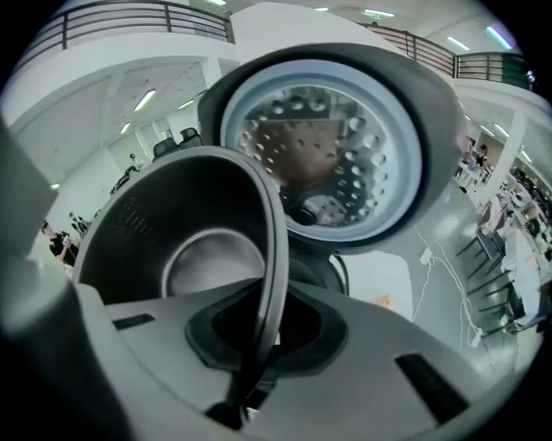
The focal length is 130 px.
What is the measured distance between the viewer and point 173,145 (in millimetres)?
1357

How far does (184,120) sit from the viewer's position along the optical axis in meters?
5.100
